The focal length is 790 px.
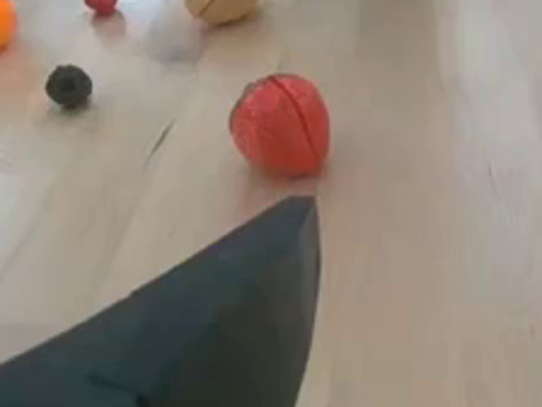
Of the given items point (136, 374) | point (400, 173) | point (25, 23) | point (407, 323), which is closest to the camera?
point (136, 374)

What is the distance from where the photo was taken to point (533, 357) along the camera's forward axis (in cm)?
26.9

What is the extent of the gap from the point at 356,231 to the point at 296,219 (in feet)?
0.808

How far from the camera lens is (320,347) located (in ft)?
0.966

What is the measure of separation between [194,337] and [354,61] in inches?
15.88

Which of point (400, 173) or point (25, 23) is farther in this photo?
point (25, 23)

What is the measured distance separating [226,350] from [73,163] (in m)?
0.363

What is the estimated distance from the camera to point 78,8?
58.8cm

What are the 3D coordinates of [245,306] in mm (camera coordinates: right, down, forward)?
(-2, 9, 78)

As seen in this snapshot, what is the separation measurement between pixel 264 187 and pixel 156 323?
304 millimetres

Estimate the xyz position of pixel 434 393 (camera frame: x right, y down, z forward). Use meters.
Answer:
(0.056, 0.064, 0.268)

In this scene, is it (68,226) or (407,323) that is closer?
(407,323)

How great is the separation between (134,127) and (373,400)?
22.8cm

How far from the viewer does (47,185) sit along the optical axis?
41.2 cm

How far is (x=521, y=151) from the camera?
0.360 m

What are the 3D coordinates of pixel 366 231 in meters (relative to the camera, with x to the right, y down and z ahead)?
(0.042, 0.012, 0.339)

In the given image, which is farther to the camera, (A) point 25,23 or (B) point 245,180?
(A) point 25,23

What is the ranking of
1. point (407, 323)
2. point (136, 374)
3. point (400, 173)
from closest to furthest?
1. point (136, 374)
2. point (407, 323)
3. point (400, 173)

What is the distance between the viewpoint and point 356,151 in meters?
0.386

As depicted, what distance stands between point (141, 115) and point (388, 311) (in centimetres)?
20.8

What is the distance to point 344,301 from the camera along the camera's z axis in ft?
1.018

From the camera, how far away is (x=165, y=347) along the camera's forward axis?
68mm

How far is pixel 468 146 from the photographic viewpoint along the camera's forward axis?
0.372 metres
